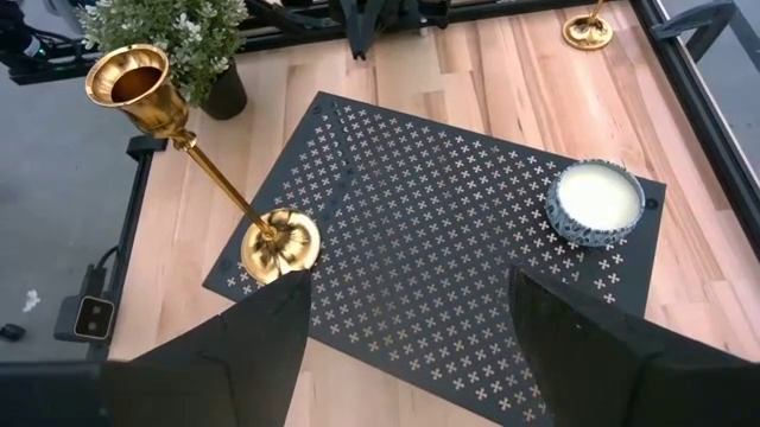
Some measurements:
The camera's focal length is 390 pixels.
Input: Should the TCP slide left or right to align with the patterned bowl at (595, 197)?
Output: right
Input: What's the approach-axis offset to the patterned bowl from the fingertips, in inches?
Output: roughly 6.5 inches
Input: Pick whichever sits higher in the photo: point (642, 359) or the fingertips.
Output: the fingertips
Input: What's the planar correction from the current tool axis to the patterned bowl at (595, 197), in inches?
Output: right: 5.7 inches / down: 1.1 inches
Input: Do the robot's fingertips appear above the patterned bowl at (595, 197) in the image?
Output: no
